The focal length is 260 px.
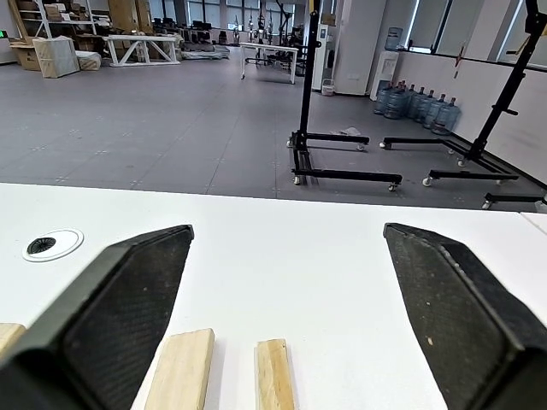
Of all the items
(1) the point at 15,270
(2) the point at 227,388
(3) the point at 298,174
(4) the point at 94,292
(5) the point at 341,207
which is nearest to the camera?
(4) the point at 94,292

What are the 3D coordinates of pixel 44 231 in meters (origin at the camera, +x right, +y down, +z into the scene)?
(-0.298, 0.017, 0.324)

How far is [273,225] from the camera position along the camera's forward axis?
37.2 cm

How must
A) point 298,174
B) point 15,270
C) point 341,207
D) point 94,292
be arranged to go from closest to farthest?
point 94,292, point 15,270, point 341,207, point 298,174

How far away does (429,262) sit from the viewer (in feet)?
0.234

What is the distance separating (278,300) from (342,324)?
0.067 m

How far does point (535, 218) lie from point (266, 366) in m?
0.528

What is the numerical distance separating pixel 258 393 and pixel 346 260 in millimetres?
184

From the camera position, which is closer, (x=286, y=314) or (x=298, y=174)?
(x=286, y=314)

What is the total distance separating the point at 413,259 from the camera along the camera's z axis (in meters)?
0.079

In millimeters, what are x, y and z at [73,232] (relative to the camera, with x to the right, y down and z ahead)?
(-262, 19, 324)

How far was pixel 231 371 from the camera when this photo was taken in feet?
0.694

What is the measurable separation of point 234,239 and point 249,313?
0.366 ft

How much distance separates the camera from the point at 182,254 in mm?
92

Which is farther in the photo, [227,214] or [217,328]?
[227,214]

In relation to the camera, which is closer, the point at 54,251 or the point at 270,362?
the point at 270,362

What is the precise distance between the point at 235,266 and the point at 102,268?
0.245 meters

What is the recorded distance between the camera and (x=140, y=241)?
0.242 feet

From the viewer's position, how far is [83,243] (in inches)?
12.27

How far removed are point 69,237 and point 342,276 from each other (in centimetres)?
33.4

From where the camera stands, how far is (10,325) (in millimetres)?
197

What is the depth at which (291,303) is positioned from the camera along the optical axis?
269 mm

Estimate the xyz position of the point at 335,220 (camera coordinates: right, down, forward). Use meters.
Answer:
(0.081, 0.005, 0.395)
